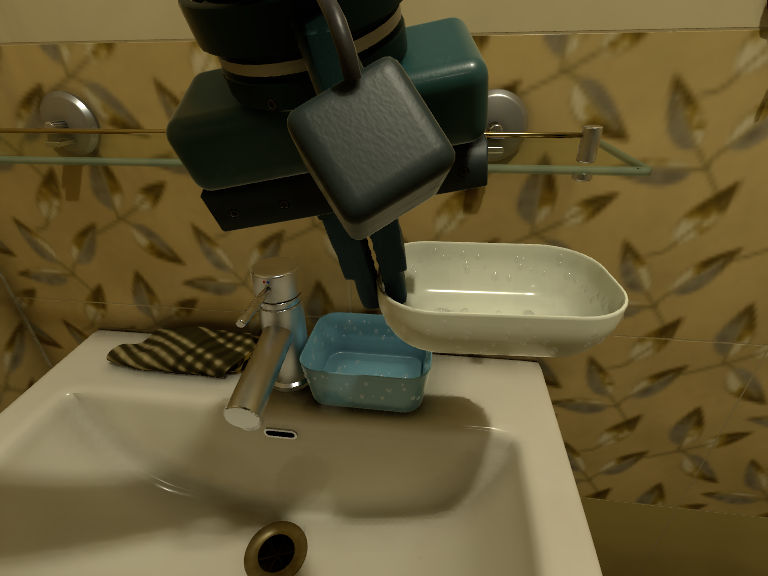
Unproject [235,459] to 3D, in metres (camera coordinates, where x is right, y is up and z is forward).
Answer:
(-0.176, -0.203, 0.483)

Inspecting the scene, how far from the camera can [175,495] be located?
1.654ft

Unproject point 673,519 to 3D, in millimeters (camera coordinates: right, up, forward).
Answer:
(437, -349, 615)

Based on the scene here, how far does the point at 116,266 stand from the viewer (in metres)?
0.517

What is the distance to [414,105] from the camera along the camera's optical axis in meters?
0.072

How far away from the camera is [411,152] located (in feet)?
0.235

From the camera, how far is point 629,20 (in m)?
0.328

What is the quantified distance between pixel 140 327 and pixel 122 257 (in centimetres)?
10.8

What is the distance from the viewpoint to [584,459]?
1.895ft

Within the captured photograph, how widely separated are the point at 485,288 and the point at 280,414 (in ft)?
0.917

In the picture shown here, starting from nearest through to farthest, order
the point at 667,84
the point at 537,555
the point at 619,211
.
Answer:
the point at 537,555, the point at 667,84, the point at 619,211

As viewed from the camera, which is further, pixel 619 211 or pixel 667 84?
pixel 619 211

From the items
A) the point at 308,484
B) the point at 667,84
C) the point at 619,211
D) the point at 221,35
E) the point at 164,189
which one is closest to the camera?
the point at 221,35

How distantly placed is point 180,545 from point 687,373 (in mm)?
624

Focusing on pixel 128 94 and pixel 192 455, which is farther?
pixel 192 455

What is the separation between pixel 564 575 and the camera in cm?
29.4

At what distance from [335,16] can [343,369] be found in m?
0.446

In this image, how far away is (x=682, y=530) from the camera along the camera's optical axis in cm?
62.5

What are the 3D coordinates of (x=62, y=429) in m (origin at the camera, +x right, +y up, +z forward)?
(-0.359, -0.158, 0.455)

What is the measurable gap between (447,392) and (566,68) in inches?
13.14

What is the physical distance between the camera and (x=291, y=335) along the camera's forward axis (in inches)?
16.80

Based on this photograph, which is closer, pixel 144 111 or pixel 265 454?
pixel 144 111

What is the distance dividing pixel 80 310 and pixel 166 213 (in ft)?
0.738
